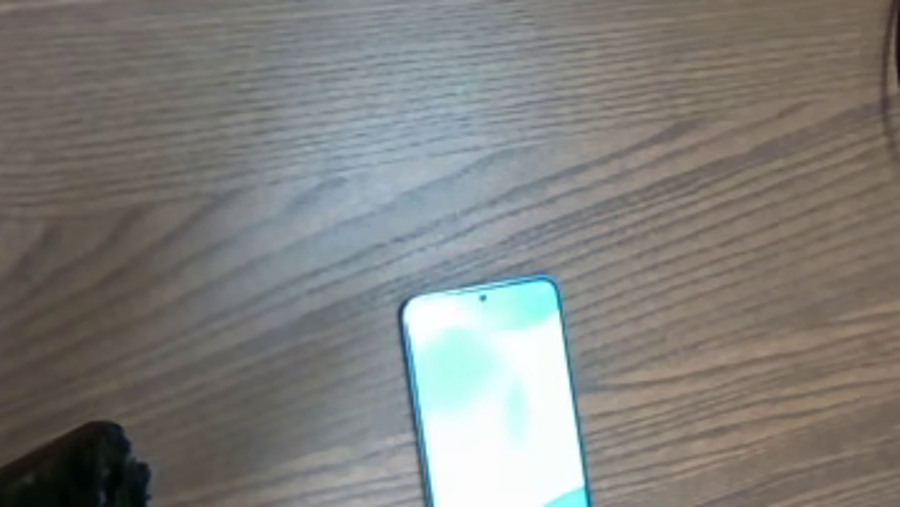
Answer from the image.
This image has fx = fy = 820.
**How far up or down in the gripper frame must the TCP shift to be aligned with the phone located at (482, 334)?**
Down 15.8 cm

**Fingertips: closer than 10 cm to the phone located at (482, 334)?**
Nope

